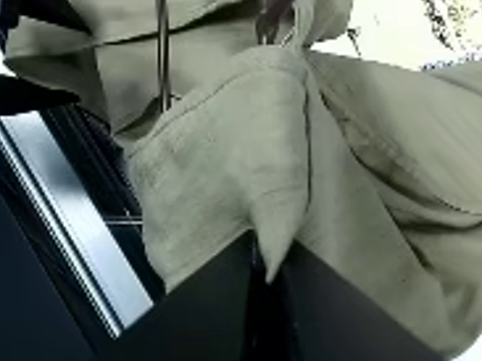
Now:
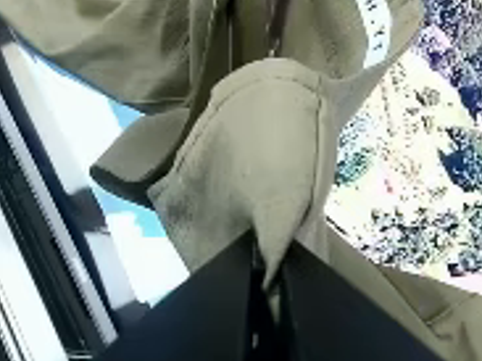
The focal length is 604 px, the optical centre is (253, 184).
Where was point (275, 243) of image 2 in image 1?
moved
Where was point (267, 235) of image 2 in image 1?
moved
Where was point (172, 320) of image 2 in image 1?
on the gripper
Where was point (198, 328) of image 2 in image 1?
on the gripper
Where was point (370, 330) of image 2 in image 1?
on the gripper
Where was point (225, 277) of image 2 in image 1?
on the gripper
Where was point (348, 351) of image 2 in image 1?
on the gripper
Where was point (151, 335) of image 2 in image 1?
on the gripper
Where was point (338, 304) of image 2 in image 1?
on the gripper
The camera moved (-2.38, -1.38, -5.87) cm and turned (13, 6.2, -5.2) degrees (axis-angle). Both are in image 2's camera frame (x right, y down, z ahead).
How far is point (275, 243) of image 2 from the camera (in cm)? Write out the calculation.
Same point in image 1: it moved, so can't triangulate
Estimated depth ≈ 13.7 cm
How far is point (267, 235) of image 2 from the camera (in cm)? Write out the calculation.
Same point in image 1: it moved, so can't triangulate
Estimated depth ≈ 13.8 cm
